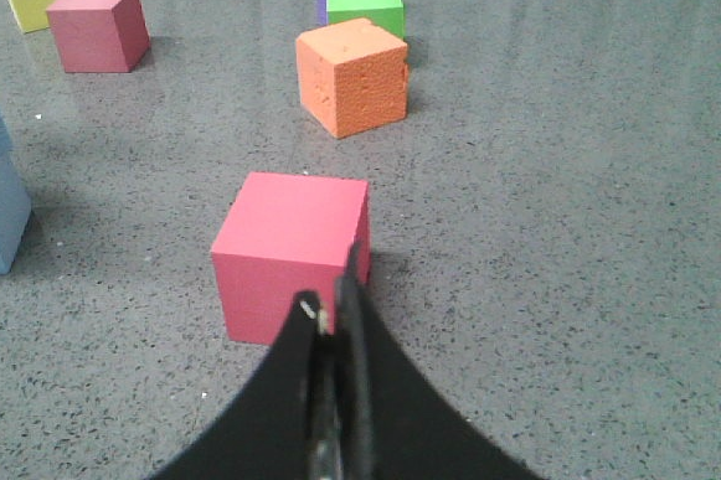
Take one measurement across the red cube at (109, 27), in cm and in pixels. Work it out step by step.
Actual size ≈ 8.2 cm
Edges: (51, 29), (146, 27)
Size in pixels = √((146 - 51)² + (29 - 27)²) = 95 px
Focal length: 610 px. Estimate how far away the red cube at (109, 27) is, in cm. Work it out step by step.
Distance from the camera = focal length · actual size / size in pixels = 610 · 8.2 / 95 = 52.7 cm
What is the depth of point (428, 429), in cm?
7.0
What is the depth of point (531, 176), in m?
0.40
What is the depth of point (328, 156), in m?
0.43
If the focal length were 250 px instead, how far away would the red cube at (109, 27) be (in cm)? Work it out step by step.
Distance from the camera = focal length · actual size / size in pixels = 250 · 8.2 / 95 = 21.6 cm
